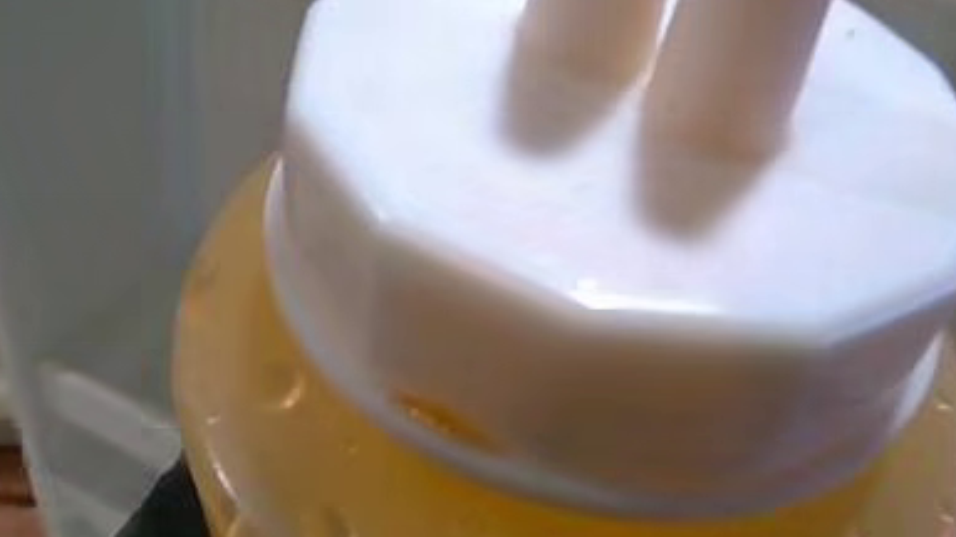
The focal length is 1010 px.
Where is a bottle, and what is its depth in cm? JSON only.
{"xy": [454, 431], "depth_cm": 5.6}
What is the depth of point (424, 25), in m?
0.062
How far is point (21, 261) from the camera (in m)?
0.362
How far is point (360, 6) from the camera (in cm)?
6.2
